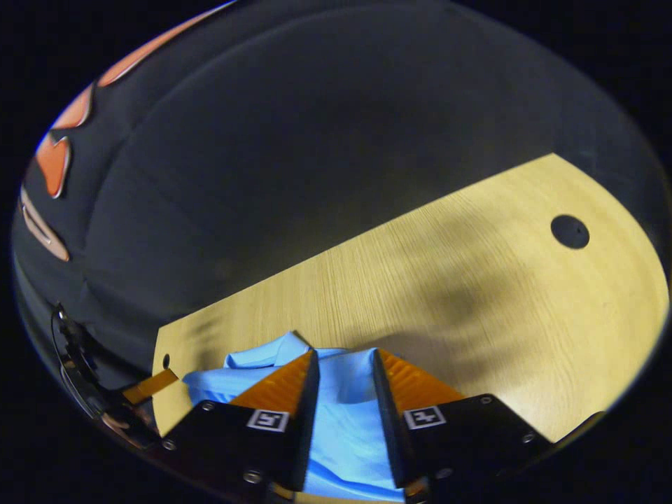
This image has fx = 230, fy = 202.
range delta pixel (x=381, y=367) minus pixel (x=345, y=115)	-0.030 metres
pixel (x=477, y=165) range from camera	0.209 metres
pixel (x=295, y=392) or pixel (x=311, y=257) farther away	pixel (x=311, y=257)
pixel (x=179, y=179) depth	0.167 metres
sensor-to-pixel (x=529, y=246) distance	0.169 metres
